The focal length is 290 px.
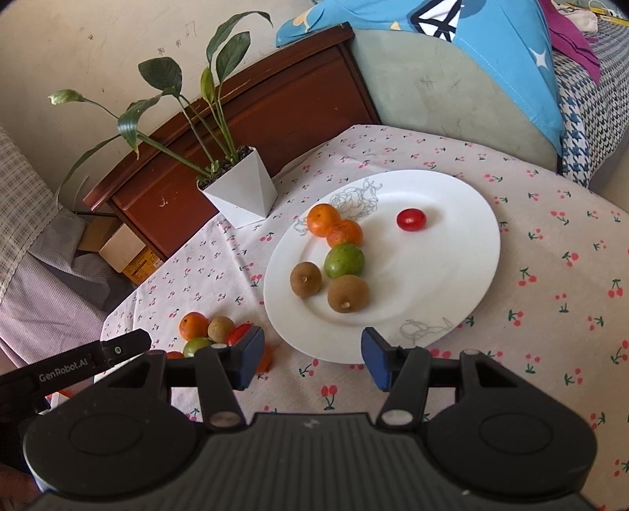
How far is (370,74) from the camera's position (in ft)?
1.333

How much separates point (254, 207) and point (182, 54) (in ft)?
1.948

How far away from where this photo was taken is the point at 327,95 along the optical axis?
421 millimetres

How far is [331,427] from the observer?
0.054m

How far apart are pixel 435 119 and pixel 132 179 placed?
45.4 cm

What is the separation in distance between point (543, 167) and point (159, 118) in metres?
0.852

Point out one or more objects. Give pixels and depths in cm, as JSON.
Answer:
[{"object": "green fruit", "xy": [344, 260], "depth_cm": 21.9}]

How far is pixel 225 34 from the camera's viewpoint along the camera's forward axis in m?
0.249

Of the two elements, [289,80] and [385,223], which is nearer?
[385,223]

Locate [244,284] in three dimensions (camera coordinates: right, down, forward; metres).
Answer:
(-0.070, 0.021, 0.306)

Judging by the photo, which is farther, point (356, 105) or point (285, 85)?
point (356, 105)

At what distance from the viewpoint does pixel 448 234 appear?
0.705 feet

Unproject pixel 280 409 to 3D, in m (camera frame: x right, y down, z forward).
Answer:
(-0.021, 0.104, 0.191)

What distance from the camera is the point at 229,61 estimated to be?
0.310m

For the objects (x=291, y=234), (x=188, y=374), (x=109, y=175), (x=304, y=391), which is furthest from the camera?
(x=109, y=175)

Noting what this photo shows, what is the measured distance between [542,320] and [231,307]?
27.6 centimetres

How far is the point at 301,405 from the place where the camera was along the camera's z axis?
18.7cm

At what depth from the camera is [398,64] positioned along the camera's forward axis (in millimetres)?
335
